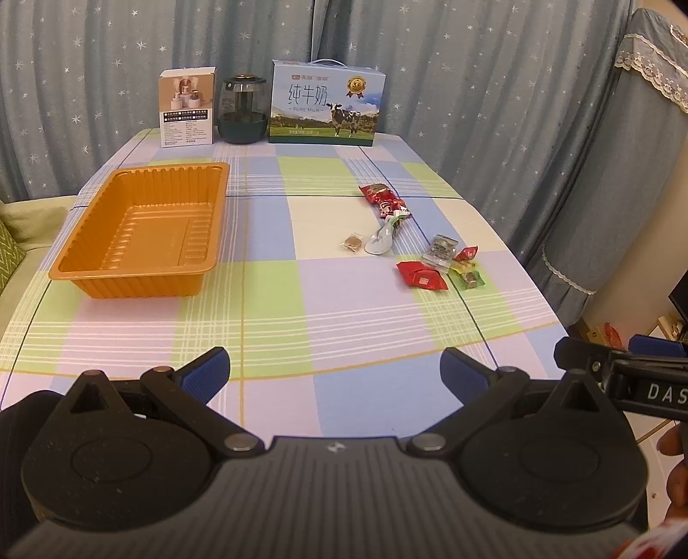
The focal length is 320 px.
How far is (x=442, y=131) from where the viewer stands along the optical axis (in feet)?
3.31

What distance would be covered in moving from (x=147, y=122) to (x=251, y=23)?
1.443 feet

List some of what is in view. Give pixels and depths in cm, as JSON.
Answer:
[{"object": "empty orange plastic tray", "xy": [142, 234], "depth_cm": 42.5}, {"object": "white carton", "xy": [188, 108], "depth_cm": 62.2}, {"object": "milk box", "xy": [327, 103], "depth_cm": 70.3}, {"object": "red packet", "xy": [422, 275], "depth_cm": 42.0}, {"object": "dark jar", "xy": [242, 110], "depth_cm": 66.5}, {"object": "small brown candy", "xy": [351, 244], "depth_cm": 46.5}]

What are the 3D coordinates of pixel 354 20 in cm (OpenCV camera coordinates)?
(5.3, -70.1, 69.1)

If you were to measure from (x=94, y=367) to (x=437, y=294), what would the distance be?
1.430 ft

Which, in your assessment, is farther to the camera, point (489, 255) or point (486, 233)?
point (486, 233)

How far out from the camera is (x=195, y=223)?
0.46 metres

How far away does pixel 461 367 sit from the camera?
11.2cm

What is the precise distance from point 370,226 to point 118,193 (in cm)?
42.9

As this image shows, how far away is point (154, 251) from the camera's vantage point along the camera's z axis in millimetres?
405

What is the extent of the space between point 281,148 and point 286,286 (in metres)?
0.45

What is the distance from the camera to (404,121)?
972 mm

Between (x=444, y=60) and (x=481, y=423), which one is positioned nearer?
(x=481, y=423)

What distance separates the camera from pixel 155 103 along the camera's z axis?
76.3cm

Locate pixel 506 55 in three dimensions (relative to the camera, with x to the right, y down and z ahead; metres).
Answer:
(0.624, -0.793, 0.849)

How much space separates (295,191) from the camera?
57.3 centimetres

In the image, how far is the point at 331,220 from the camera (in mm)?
518
